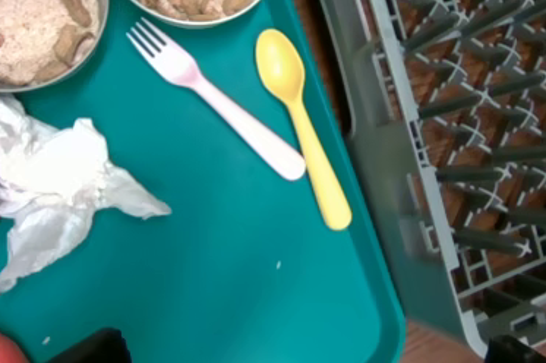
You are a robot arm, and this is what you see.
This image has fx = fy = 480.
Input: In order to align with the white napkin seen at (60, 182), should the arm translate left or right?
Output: My answer: left.
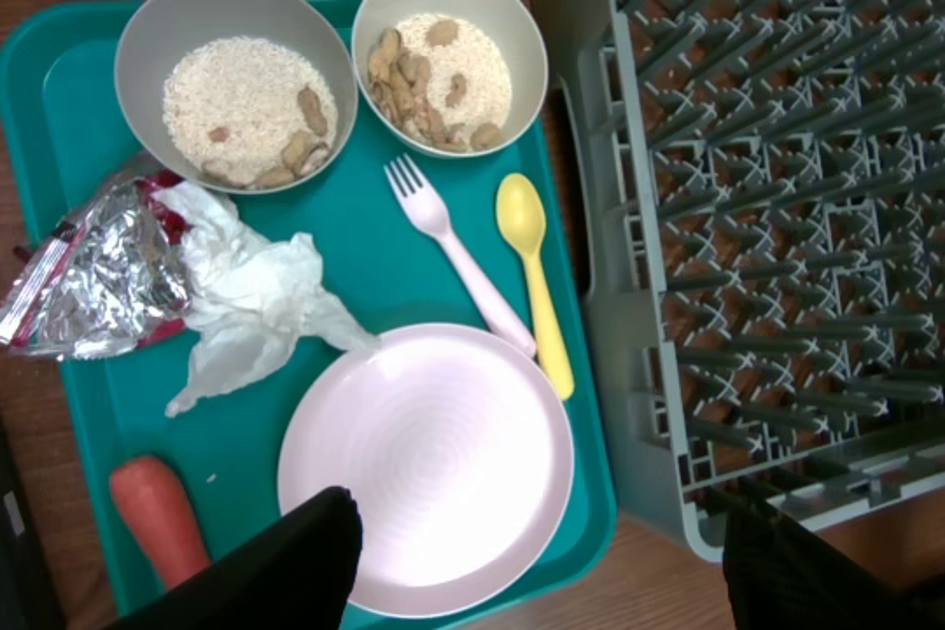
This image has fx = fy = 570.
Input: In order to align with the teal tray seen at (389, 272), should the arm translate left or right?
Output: My answer: left.
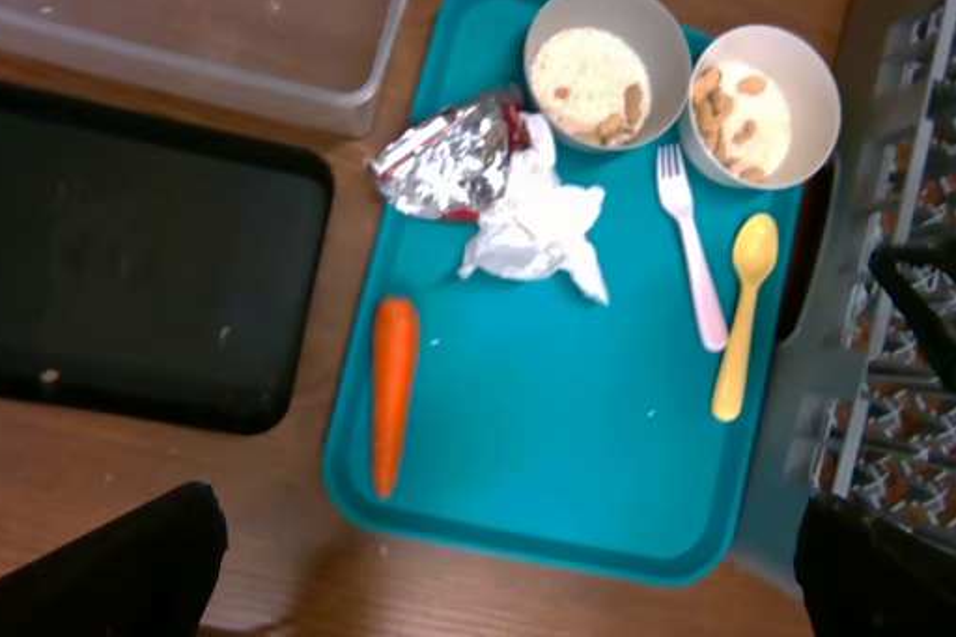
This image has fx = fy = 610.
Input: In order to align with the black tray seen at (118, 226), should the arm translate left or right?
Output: My answer: left.
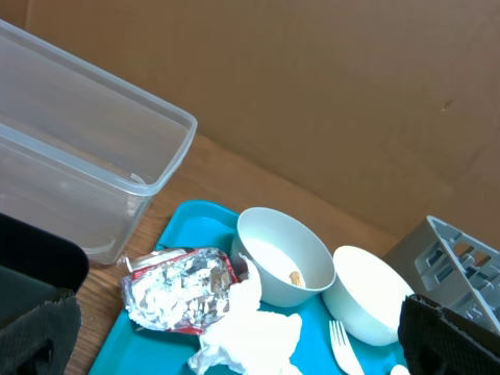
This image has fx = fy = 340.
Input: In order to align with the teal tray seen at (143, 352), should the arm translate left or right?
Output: My answer: left.
